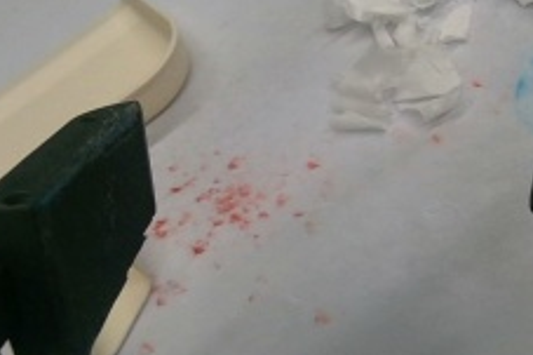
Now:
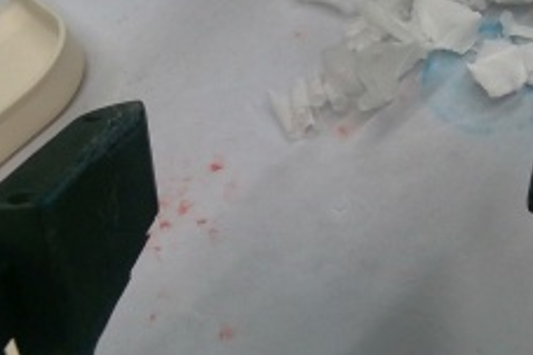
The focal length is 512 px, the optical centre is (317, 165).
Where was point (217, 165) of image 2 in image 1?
[313, 164]
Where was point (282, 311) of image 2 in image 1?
[376, 302]
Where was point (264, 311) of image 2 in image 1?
[357, 301]
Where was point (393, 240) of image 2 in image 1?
[485, 245]
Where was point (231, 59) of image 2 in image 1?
[327, 67]
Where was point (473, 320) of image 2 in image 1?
out of view
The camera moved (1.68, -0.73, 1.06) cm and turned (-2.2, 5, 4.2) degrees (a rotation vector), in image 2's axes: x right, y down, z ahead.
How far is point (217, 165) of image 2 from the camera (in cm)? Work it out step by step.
Match in image 1: (313, 164)
Lens distortion: small
With the camera's turn undone = (313, 164) rotated by (2.2, -5, -4.2) degrees = (267, 146)
Parallax in x = 267 - 217 = 50 px
Pixels from centre = 267 - 317 = -50 px
Depth = (focal length * move right - pixels from centre * move ahead) / parallax = (512 * 1.68 - (-50) * 1.06) / 50 = (860.16 - (-53)) / 50 = 913.16 / 50 = 18.3 cm
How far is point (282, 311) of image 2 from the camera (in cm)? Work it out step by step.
Match in image 1: (376, 302)
Lens distortion: small
With the camera's turn undone = (376, 302) rotated by (2.2, -5, -4.2) degrees = (340, 277)
Parallax in x = 340 - 282 = 58 px
Pixels from centre = 340 - 317 = 23 px
Depth = (focal length * move right - pixels from centre * move ahead) / parallax = (512 * 1.68 - 23 * 1.06) / 58 = (860.16 - 24.38) / 58 = 835.78 / 58 = 14.4 cm
